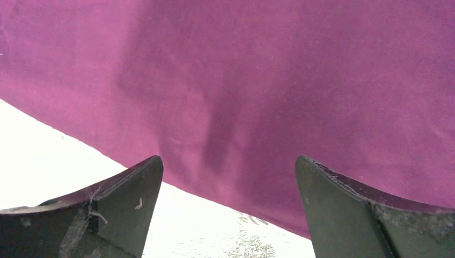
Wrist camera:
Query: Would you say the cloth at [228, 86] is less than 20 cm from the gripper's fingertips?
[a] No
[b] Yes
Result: b
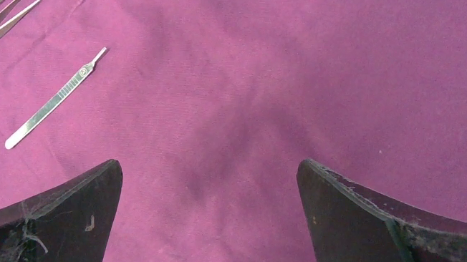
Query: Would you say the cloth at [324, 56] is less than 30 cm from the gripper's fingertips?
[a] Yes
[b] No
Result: a
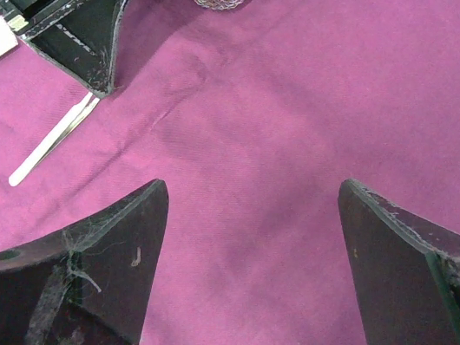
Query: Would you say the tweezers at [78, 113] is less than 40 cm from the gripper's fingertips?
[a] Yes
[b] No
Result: a
